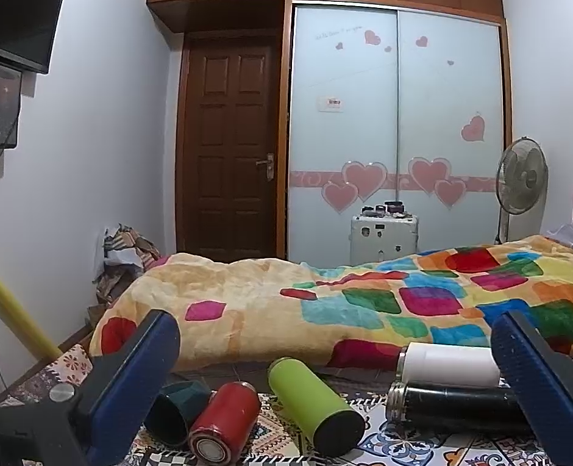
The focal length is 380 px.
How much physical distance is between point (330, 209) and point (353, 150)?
39.5 cm

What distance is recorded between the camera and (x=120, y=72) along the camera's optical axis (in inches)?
79.76

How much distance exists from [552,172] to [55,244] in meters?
2.614

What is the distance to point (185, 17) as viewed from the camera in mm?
2481

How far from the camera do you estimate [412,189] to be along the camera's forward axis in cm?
227.9

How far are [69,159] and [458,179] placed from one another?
7.506ft

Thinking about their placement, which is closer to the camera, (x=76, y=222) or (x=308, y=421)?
(x=308, y=421)

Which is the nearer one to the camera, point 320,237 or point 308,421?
point 308,421

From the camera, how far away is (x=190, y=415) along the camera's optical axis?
385 millimetres

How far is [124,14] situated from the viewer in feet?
6.230

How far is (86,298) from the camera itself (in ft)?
5.874

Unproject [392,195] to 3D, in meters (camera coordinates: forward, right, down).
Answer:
(2.298, 0.667, -0.235)

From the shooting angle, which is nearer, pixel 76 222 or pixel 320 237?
pixel 76 222

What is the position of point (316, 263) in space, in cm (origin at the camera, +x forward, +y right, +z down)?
(239.8, 18.8, 19.3)

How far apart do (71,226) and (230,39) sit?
78.72 inches

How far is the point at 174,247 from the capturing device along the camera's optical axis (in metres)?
3.074

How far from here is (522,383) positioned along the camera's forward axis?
82 mm

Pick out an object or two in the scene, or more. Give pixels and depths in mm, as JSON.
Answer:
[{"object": "red flask", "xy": [226, 423], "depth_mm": 368}, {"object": "colourful quilt", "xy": [397, 301], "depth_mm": 932}, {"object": "white flask", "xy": [448, 363], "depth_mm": 439}, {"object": "black flask", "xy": [458, 408], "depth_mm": 373}, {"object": "green flask", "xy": [314, 402], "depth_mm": 401}, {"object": "dark teal cup", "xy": [174, 408], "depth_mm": 412}]
